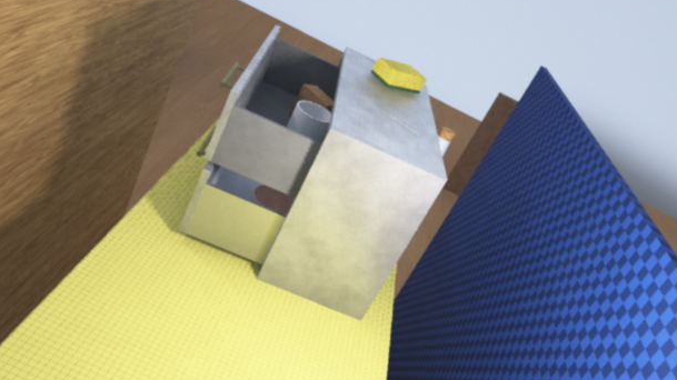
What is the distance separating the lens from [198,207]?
106.9 centimetres

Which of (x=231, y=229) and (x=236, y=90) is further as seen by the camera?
(x=231, y=229)

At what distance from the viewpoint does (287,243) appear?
106.3 centimetres

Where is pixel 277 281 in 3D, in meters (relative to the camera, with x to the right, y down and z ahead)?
(-0.107, 0.160, 1.100)

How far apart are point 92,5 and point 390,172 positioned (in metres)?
0.692

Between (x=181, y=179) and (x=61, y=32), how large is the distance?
0.347 m

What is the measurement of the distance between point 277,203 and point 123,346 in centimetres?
50.2

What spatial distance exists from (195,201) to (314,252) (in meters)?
0.219

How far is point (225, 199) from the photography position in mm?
1059

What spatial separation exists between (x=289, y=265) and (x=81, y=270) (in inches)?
12.97

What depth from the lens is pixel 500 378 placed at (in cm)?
119.7

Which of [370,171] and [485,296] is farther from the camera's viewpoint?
[485,296]

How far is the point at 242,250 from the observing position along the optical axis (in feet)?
3.624

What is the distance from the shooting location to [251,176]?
40.80 inches

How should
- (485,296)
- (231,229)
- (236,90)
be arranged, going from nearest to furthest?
(236,90) < (231,229) < (485,296)

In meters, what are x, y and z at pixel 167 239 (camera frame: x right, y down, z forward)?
(-0.295, 0.085, 1.085)

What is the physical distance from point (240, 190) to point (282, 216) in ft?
0.803

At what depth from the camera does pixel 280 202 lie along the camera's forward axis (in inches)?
51.30

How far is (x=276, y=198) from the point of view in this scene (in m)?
1.306

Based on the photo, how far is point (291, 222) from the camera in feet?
3.423

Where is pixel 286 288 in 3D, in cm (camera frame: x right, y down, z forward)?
(-9.2, 17.3, 110.5)

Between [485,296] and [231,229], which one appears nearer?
[231,229]

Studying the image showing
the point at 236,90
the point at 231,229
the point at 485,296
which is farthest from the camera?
the point at 485,296
